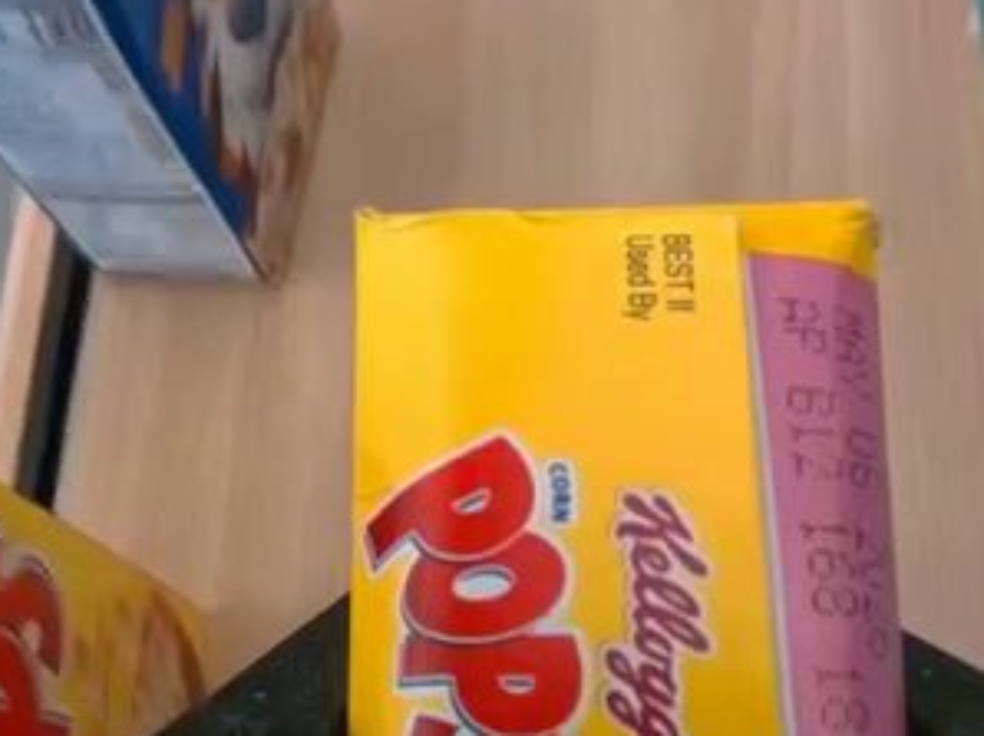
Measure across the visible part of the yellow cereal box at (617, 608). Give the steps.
Actual size ≈ 3.7 cm
Opposite edges: (351, 608), (893, 608)
Apparent size = 893 - 351 = 542 px
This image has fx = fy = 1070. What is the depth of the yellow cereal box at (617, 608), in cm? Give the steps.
Depth = focal length * actual size / apparent size = 1070 * 3.7 / 542 = 7.3 cm
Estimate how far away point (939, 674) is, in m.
0.080
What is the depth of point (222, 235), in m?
0.205
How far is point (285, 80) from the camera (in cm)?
21.7
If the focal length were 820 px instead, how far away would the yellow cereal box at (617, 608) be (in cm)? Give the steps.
Depth = focal length * actual size / apparent size = 820 * 3.7 / 542 = 5.6 cm
